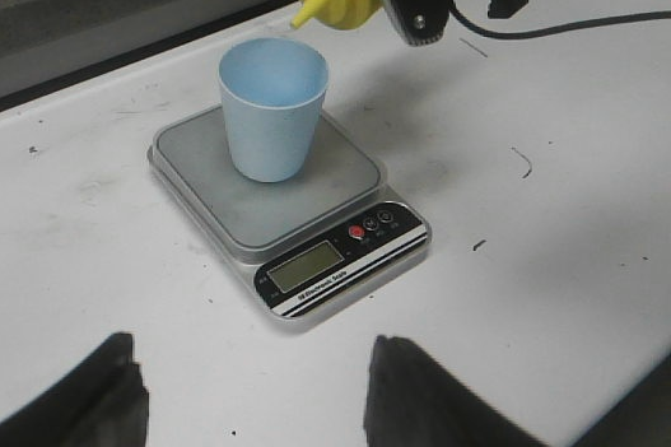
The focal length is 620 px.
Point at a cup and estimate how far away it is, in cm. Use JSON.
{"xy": [273, 79], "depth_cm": 45.4}
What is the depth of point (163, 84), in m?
0.59
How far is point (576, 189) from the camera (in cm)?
52.9
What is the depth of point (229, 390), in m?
0.40
